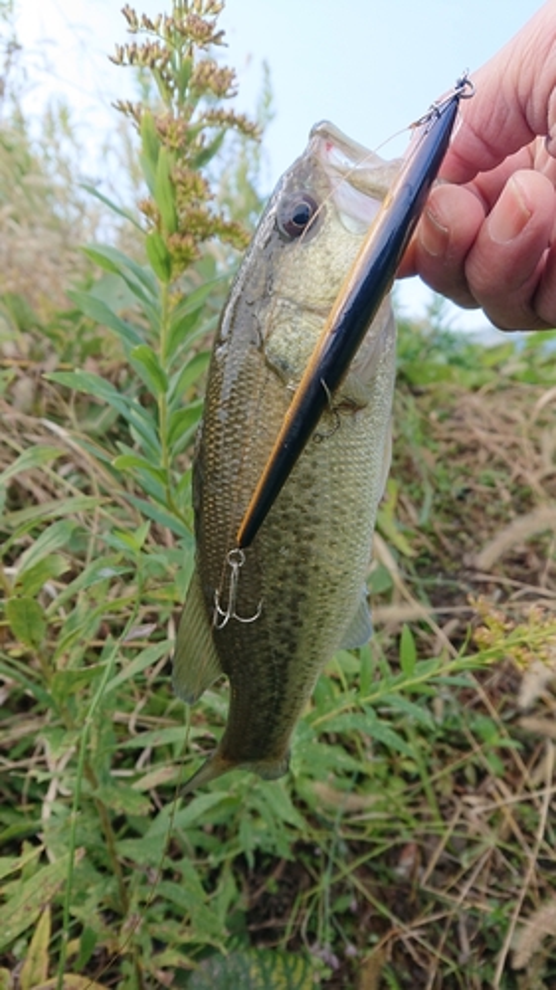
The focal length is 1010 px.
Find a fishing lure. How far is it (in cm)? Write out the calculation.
Position in the image: (359, 303)
Endpoints: (240, 545), (465, 74)
Apparent size = √((465 − 240)² + (545 − 74)²) = 522 px
True size ≈ 11.0 cm
Depth = focal length × true size ÷ apparent size = 1010 × 11.0 ÷ 522 = 21.3 cm
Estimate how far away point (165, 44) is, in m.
0.261
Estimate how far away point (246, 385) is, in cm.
27.2
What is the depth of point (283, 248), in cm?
27.7
